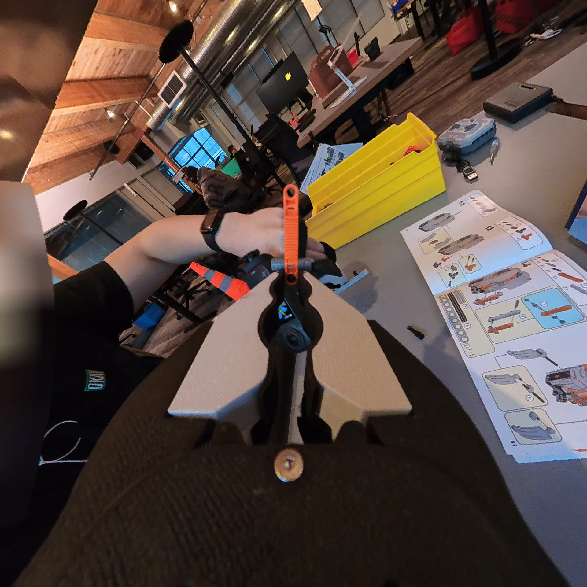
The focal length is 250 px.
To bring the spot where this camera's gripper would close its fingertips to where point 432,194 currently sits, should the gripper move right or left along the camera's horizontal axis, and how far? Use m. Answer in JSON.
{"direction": "right", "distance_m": 0.258}

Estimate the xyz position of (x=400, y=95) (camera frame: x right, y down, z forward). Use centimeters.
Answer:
(154.4, -284.8, 353.8)

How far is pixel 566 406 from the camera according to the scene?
188 mm

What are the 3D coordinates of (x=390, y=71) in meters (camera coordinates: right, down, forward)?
(0.498, -1.139, 1.263)

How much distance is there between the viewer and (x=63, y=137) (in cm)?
484.0

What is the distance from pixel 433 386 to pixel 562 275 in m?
0.284

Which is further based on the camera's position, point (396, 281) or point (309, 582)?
point (396, 281)

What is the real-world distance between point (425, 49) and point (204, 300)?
18.499 feet

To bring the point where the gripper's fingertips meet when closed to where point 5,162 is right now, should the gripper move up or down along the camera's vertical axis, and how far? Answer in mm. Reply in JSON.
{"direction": "up", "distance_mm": 1559}

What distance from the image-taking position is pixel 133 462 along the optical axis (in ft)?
0.178

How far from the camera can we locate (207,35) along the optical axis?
4821 millimetres

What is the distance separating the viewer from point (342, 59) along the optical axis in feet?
6.997

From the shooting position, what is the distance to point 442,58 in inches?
134.52

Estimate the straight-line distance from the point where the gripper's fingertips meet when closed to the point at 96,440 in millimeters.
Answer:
414

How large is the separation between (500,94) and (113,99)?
21.281ft

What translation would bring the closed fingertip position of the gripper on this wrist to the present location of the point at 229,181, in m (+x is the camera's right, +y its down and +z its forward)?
(-0.694, -1.207, 2.536)

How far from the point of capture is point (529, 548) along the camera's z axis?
43 millimetres

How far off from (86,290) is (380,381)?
1.736ft

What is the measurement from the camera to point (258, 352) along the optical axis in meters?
0.082

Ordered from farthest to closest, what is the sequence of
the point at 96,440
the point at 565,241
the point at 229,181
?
the point at 229,181
the point at 96,440
the point at 565,241

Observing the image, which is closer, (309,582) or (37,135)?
(309,582)

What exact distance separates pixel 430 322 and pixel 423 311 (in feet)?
0.066

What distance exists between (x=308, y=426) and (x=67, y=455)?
1.054ft

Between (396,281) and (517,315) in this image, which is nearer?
(517,315)

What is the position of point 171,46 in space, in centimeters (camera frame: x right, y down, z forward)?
(-104.7, -211.9, 211.7)

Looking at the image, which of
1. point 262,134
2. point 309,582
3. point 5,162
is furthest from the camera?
point 5,162

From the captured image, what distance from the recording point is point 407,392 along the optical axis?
2.70 inches
